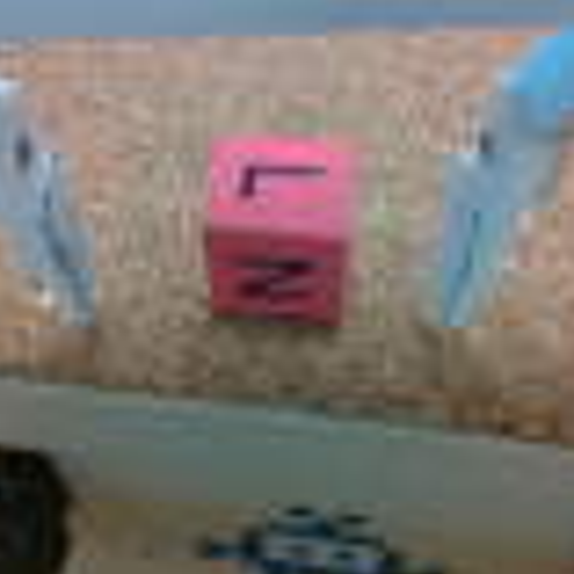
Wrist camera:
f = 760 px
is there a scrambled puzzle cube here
No

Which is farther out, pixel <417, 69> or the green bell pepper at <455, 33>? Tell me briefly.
I can't answer that: there isn't a green bell pepper in the photo.

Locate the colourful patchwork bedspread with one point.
I can't answer that: there isn't a colourful patchwork bedspread in the photo.

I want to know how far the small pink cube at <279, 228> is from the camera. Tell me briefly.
Approximately 0.182 m.

